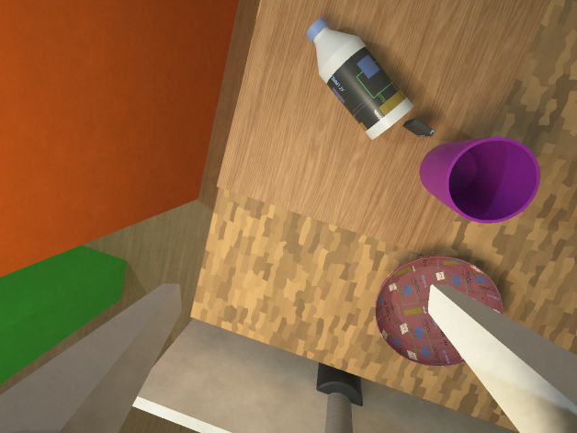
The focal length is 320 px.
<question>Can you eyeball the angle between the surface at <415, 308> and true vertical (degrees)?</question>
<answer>90 degrees.</answer>
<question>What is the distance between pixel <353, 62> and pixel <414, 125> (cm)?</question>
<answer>11 cm.</answer>
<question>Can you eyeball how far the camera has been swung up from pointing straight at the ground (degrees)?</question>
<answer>15 degrees.</answer>
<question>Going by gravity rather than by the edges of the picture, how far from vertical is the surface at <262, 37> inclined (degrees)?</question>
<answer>90 degrees.</answer>
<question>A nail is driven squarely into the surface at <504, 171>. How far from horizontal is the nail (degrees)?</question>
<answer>2 degrees.</answer>
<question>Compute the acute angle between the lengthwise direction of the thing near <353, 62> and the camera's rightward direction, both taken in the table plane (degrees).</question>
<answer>50 degrees.</answer>
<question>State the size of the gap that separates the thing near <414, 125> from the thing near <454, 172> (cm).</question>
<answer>2 cm.</answer>
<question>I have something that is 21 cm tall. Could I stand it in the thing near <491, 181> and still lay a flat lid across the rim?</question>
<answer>Nope.</answer>
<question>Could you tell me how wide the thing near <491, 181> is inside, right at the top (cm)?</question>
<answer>8 cm.</answer>
